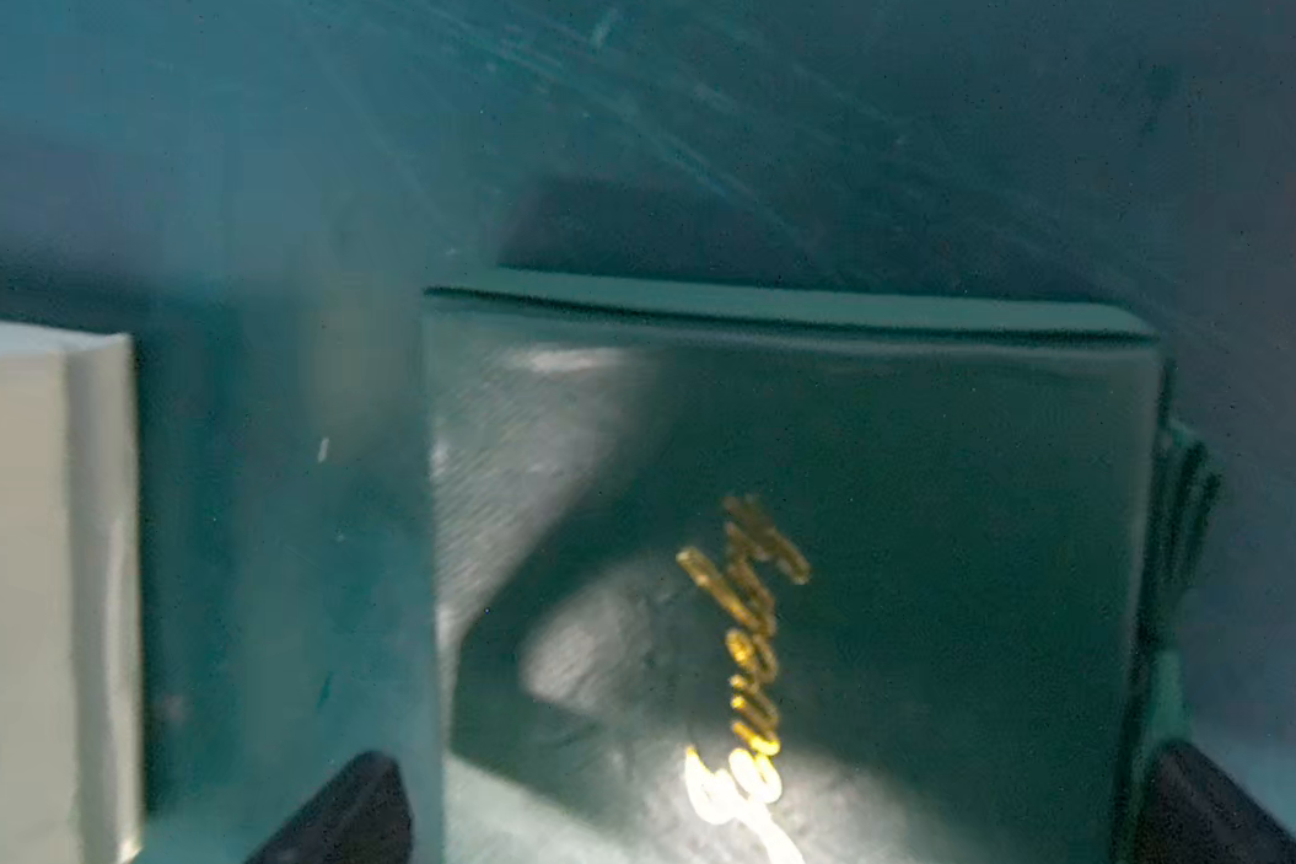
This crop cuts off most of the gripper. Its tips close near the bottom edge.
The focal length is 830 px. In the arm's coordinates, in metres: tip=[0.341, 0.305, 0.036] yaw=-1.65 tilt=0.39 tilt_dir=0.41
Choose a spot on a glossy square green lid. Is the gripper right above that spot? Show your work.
Glossy square green lid: at (789, 535)
Where the gripper would land: (793, 834)
Offset right in the picture ≈ -0.001 m
Offset up in the picture ≈ 0.034 m
Picture right, in the arm's axes = (cos(yaw), sin(yaw)) = (cos(-1.65), sin(-1.65)) = (-0.079, -0.997)
Picture up, in the arm's axes = (-sin(yaw), cos(yaw)) = (0.997, -0.079)
Move = offset right × picture right + offset up × picture up = -0.001 × (-0.079, -0.997) + 0.034 × (0.997, -0.079) = (0.034, -0.002) m
Goal = tip + move = (0.341, 0.305) + (0.034, -0.002) = (0.375, 0.303) m
Length of the move = √(0.034² + (-0.002)²) = 0.034 m
Lined up (within 0.02 m)? 0.034 ≥ 0.02, so no
